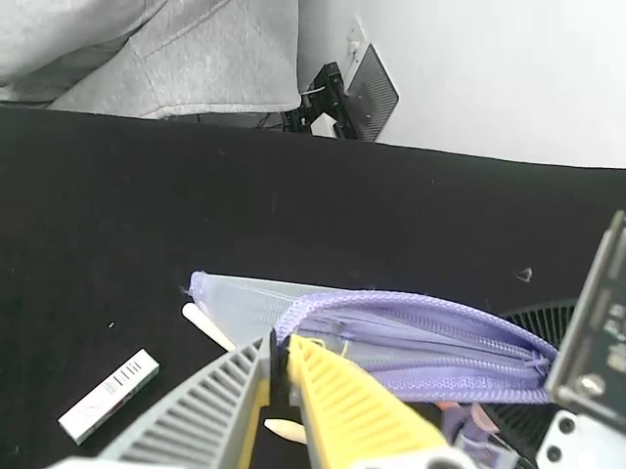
The small white block at (109,394) is at a depth of 26.8 cm.
The point at (34,277) is at a depth of 30.5 cm.
The distance from the camera to the point at (583,216) is 53.0 cm.
From the point at (583,216) to the small white block at (109,394) it is 53.3 cm.
The straight-line distance between the point at (53,367) and the point at (423,61) is 97.7 cm.
The picture puts the point at (423,61) at a depth of 101.7 cm.
The distance from the camera to the point at (53,367) is 28.0 cm.
The picture puts the point at (448,136) at a depth of 96.1 cm.
